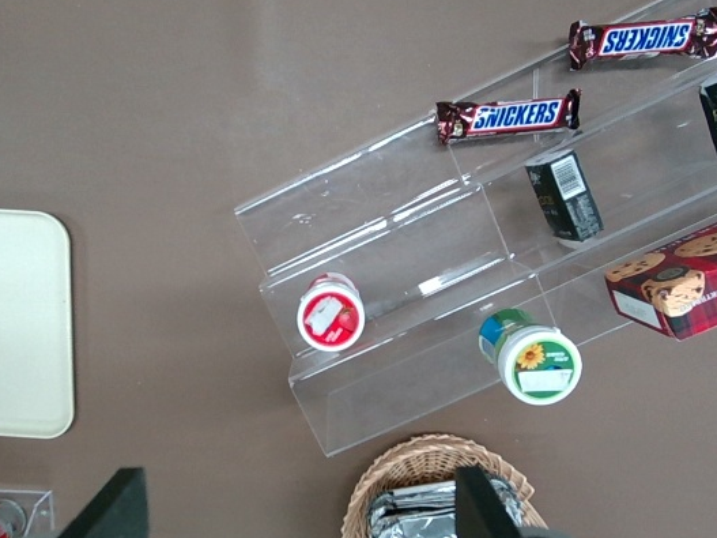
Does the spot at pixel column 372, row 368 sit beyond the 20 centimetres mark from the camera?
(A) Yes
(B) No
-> (A)
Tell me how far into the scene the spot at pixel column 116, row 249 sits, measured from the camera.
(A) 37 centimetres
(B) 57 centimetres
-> (B)
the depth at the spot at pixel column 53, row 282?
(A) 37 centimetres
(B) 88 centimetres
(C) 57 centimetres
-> (C)
